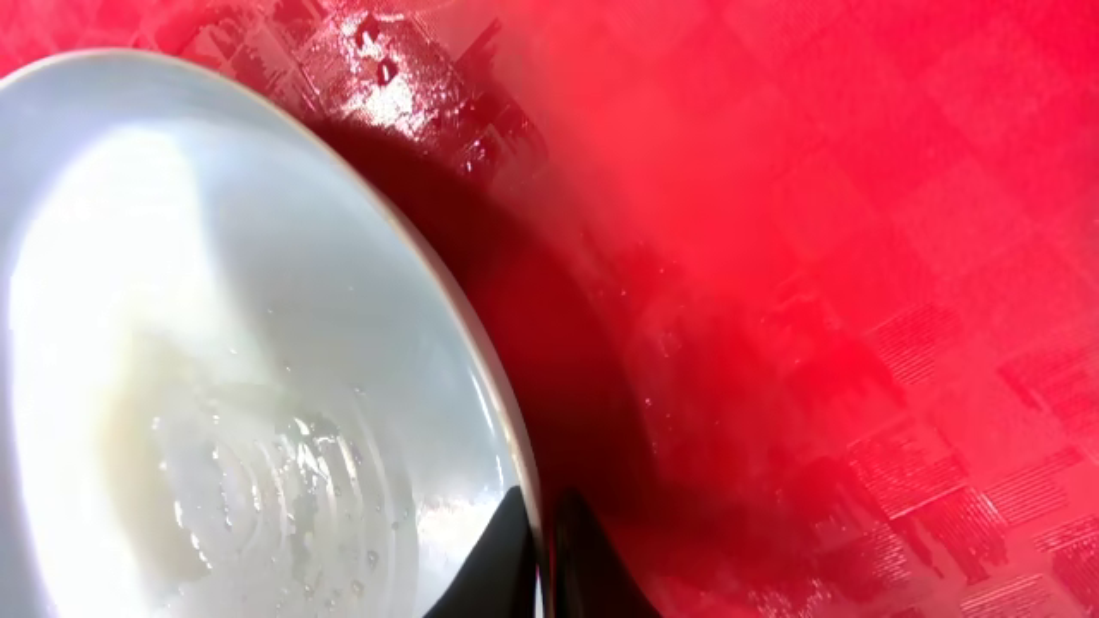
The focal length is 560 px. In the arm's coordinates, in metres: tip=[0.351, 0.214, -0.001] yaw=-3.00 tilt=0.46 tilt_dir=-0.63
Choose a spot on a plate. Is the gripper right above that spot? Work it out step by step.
Plate: pixel (225, 378)
Spot straight below the gripper: (553, 497)
Gap right in the image ≈ -0.077 m
Gap up in the image ≈ 0.015 m
Image right, in the arm's axes = (cos(yaw), sin(yaw)) = (cos(-3.00), sin(-3.00)) = (-0.990, -0.141)
Image up, in the arm's axes = (-sin(yaw), cos(yaw)) = (0.141, -0.990)
Move = gap right × image right + gap up × image up = -0.077 × (-0.990, -0.141) + 0.015 × (0.141, -0.990) = (0.078, -0.004) m
Target = tip + move = (0.351, 0.214) + (0.078, -0.004) = (0.429, 0.210) m
Distance to move = √(0.078² + (-0.004)²) = 0.078 m
Lined up (within 0.02 m)? 0.078 ≥ 0.02, so no
